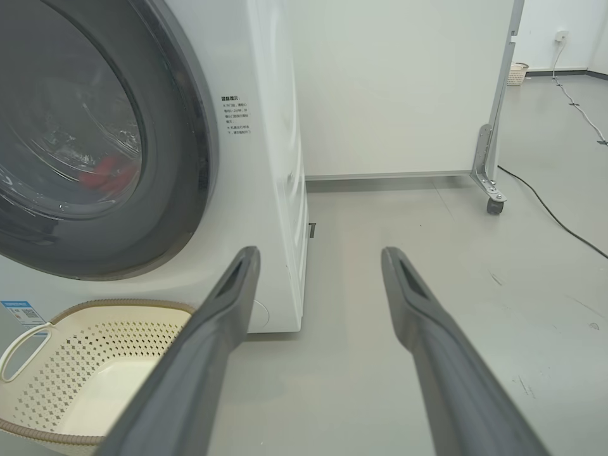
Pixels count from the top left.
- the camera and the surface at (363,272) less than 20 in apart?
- No.
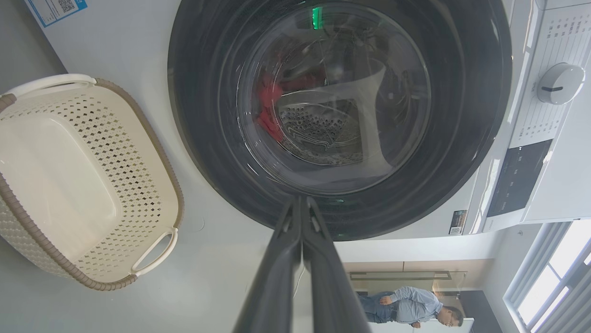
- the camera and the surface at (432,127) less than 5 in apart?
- No.
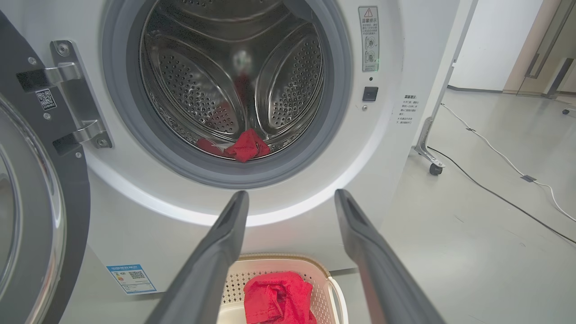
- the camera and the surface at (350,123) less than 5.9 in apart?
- No.
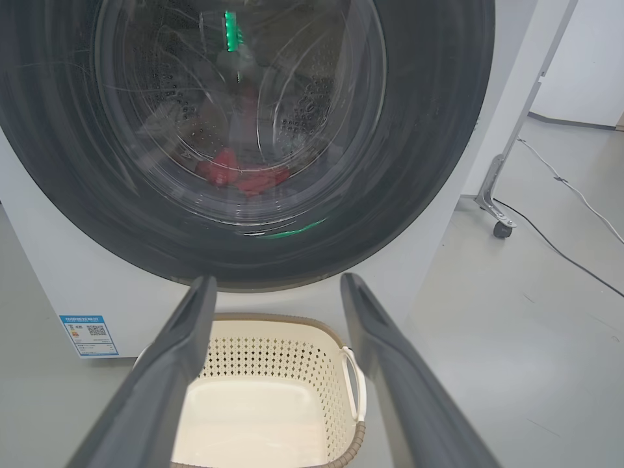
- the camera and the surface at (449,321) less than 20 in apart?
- No.
